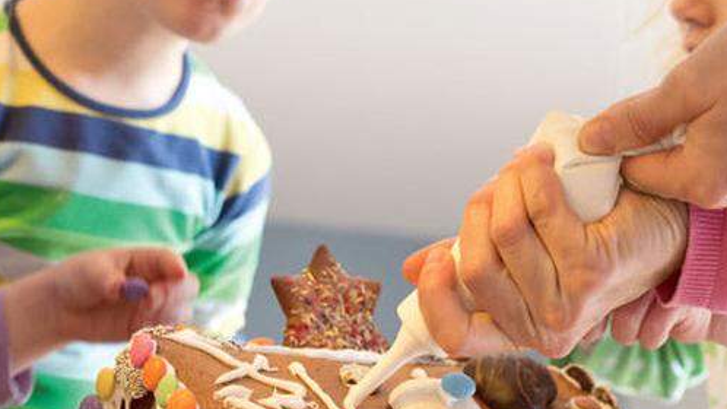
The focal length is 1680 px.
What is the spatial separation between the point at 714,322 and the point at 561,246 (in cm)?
28

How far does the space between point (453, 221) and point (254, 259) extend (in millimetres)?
1415

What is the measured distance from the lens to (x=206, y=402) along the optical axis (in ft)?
2.79

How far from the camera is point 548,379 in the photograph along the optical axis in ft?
3.21

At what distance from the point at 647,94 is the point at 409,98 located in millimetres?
1874

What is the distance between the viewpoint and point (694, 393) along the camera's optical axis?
8.04 ft

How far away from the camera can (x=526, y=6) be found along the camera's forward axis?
2429mm

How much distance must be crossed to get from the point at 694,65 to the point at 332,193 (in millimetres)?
2147

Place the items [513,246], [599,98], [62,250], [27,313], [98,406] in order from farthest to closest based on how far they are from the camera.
[599,98] → [62,250] → [27,313] → [98,406] → [513,246]

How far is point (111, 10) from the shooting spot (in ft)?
4.72

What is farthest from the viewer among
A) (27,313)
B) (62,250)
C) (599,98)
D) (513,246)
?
(599,98)

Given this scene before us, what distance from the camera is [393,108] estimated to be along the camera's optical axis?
2.66 meters

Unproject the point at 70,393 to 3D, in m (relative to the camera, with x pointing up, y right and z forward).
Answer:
(-0.16, -0.24, 1.39)

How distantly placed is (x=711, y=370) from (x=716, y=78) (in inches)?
28.2

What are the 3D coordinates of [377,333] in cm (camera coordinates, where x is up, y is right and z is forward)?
(-8, 1, 106)

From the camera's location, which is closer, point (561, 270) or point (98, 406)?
point (561, 270)

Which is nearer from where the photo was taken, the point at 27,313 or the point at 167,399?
the point at 167,399

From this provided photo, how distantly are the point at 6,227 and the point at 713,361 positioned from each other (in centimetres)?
59

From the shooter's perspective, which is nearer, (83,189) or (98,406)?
(98,406)

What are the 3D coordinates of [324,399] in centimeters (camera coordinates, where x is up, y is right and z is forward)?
(-10, -2, 88)

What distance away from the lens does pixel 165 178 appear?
4.71 ft

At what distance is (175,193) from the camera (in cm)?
144

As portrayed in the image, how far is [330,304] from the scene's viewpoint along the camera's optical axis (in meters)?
1.06
